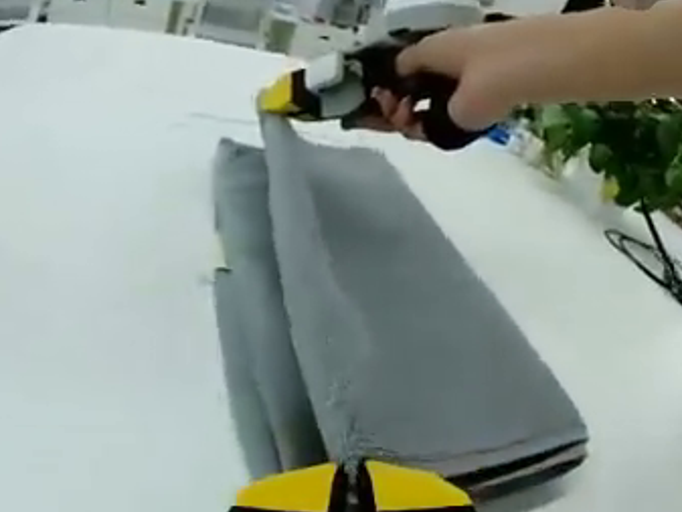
Query: Check whether the spot at pixel (x=189, y=415) lies at a greater depth than the spot at pixel (x=401, y=298).
Result: no
Query: Give me the depth of the spot at pixel (x=521, y=274). I need it in m. A rough figure will do. Answer in a sentence.
Result: It's roughly 0.39 meters from the lens.
Query: If I'm looking through this camera, how far away is the spot at pixel (x=110, y=162)? I need it in m. A rough figure will do. Answer in a sentence.
Result: The depth is 0.30 meters.
Query: Distance of the spot at pixel (x=585, y=5) from the lens? I need it in m. A rough figure will do. Tell me briefly.
Result: Maybe 1.35 meters.
Query: From this vantage point, how far off is the spot at pixel (x=519, y=460)? I need it in m. A rough figure will do. Tell me briefly.
Result: About 0.17 meters from the camera.
Query: Estimate the distance between the camera and the spot at pixel (x=215, y=88). I need it in m. A rough figure will do. Answer in a sentence.
Result: Its depth is about 0.57 meters.
Query: How far from the spot at pixel (x=401, y=298) is the spot at pixel (x=215, y=88)? I need it in m. A rough figure will do. Tell me briefly.
Result: Close to 0.46 meters.
